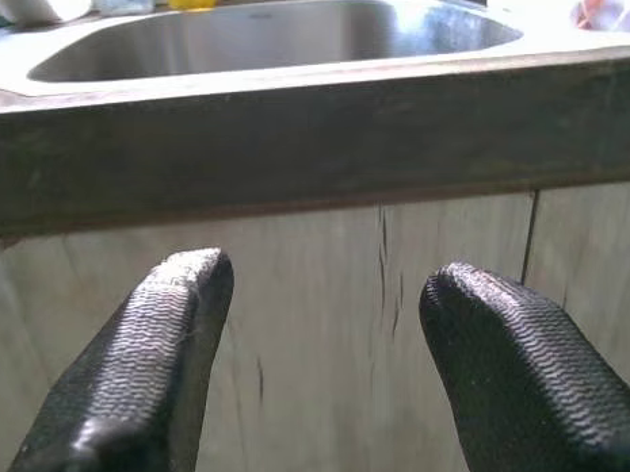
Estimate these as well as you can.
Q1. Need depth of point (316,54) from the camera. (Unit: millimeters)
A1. 811 mm.

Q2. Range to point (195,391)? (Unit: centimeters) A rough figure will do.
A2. 7 cm.

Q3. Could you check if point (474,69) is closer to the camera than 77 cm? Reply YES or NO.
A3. YES.

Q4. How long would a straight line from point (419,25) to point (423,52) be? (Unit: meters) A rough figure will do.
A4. 0.04 m.

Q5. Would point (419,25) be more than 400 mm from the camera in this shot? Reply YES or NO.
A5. YES.

